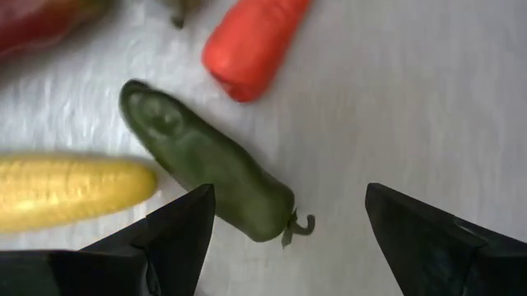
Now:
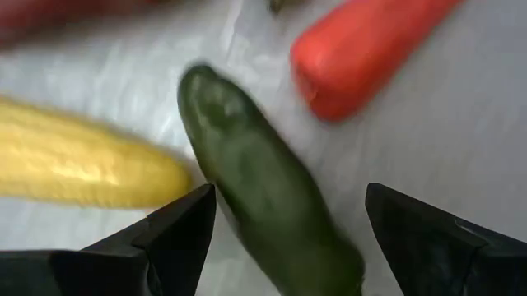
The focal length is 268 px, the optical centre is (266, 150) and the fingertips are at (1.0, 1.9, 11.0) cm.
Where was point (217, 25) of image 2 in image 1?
[134, 43]
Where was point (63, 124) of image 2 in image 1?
[31, 164]
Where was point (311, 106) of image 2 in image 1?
[231, 94]
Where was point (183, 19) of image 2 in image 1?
[100, 42]
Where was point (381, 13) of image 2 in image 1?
[259, 19]
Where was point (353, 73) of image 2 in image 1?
[251, 69]
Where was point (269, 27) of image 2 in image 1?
[179, 37]
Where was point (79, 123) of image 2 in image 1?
[44, 159]
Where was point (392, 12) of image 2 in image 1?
[266, 16]
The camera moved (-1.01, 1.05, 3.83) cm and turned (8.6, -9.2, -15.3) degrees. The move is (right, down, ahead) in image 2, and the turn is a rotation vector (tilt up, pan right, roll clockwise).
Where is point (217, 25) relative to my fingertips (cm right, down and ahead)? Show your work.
Match in image 1: (134, 43)
Lens distortion: small
Corrected for the turn = (134, 43) rotated by (-8.6, 9.2, 15.3) degrees = (213, 69)
Parallax in y = 69 - 25 = 44 px
Pixels from centre = 69 - 150 = -81 px
Depth = (focal length * move down - pixels from centre * move ahead) / parallax = (268 * 1.05 - (-81) * 3.83) / 44 = (281.4 - (-310.23)) / 44 = 591.63 / 44 = 13.4 cm
Right of the camera = (x - centre x) * depth / focal length = (217 - 266) * 13.4 / 268 = -2.5 cm
Down from the camera = (y - centre y) * depth / focal length = (25 - 150) * 13.4 / 268 = -6.2 cm
Offset = (right, down, depth) - fingertips = (-2.5, -6.2, 13.4) - (1.0, 1.9, 11.0) = (-3.5, -8.1, 2.4) cm
Between the fingers? no
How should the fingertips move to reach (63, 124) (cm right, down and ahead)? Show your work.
Match in image 1: (31, 164)
Lens distortion: small
Corrected for the turn = (31, 164) rotated by (-8.6, 9.2, 15.3) degrees = (96, 150)
Parallax in x = 96 - 63 = 33 px
Pixels from centre = 96 - 266 = -170 px
Depth = (focal length * move right - pixels from centre * move ahead) / parallax = (268 * (-1.01) - (-170) * 3.83) / 33 = (-270.68 - (-651.1)) / 33 = 380.42 / 33 = 11.5 cm
Right of the camera = (x - centre x) * depth / focal length = (63 - 266) * 11.5 / 268 = -8.7 cm
Down from the camera = (y - centre y) * depth / focal length = (124 - 150) * 11.5 / 268 = -1.1 cm
Offset = (right, down, depth) - fingertips = (-8.7, -1.1, 11.5) - (1.0, 1.9, 11.0) = (-9.7, -3.0, 0.5) cm
Between the fingers? no
